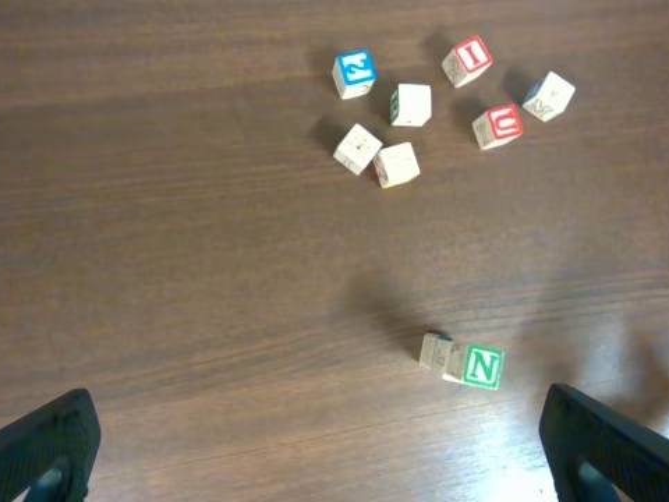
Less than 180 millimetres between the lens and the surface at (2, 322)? No
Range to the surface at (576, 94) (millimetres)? About 482 millimetres
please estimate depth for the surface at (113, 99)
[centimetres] About 40.8 centimetres
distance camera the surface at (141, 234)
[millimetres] About 402 millimetres
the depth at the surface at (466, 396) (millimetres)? About 434 millimetres
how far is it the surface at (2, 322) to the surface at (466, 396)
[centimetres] About 42.2 centimetres
